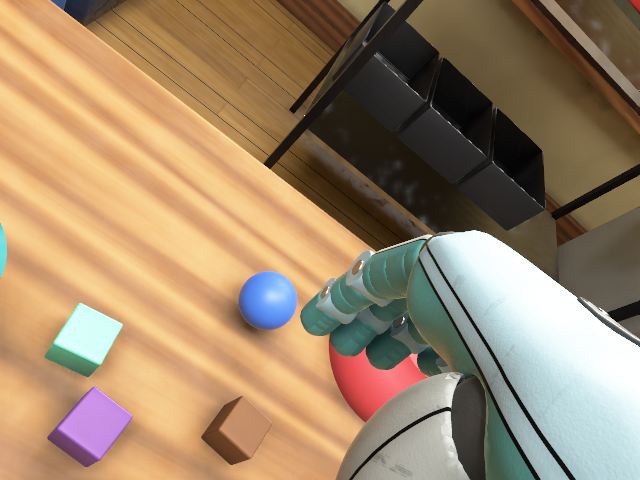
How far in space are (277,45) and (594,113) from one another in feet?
4.649

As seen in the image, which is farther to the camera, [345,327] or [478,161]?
[478,161]

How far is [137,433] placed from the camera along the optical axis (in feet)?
1.337

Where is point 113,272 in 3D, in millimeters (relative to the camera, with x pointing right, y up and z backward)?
(-190, -30, -459)

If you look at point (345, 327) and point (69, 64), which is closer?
point (345, 327)

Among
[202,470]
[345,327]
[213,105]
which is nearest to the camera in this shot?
[345,327]

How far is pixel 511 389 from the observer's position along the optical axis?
0.275 feet

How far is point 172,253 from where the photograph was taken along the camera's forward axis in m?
0.503

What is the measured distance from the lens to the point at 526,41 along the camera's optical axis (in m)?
2.076

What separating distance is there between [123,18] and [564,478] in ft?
6.009

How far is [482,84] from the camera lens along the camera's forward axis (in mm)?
2252

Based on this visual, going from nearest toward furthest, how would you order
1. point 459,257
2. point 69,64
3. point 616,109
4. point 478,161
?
point 459,257 → point 69,64 → point 478,161 → point 616,109

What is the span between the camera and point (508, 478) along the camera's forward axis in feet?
0.249

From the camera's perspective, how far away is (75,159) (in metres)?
0.489

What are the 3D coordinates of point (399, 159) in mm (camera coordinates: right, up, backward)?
(230, 233, -1440)

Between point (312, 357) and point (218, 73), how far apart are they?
1.441m

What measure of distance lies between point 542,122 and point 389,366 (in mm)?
2379

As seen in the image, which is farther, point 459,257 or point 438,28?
point 438,28

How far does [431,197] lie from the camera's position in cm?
144.5

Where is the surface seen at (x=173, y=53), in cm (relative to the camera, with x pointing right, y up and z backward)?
(-49.0, 62.3, -166.2)

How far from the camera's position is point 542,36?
2.045m

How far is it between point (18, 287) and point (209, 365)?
0.175 m

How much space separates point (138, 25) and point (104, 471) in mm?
1584
